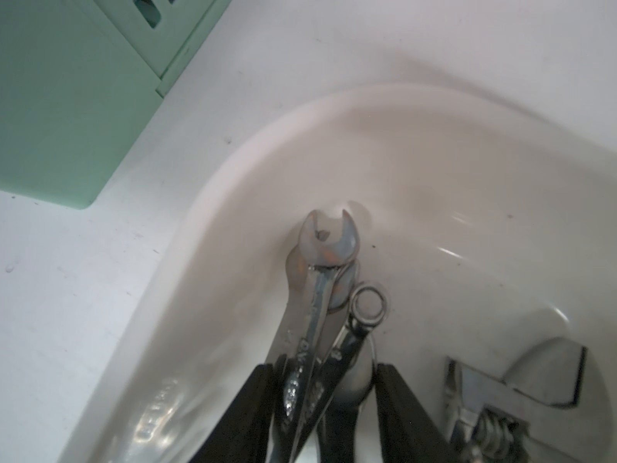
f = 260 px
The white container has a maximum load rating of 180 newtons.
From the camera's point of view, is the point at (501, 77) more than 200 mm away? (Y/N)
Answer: N
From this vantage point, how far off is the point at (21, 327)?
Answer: Approximately 114 mm
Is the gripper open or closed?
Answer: It is partly open.
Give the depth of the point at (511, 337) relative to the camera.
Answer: Approximately 103 mm
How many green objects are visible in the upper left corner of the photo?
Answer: One.
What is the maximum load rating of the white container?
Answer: 180 newtons.
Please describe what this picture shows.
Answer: The picture shows dark gripper fingers reaching over metal wrenches in a white container, with another metal object to the right and a green object outside the container.
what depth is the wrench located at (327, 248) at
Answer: Approximately 93 mm
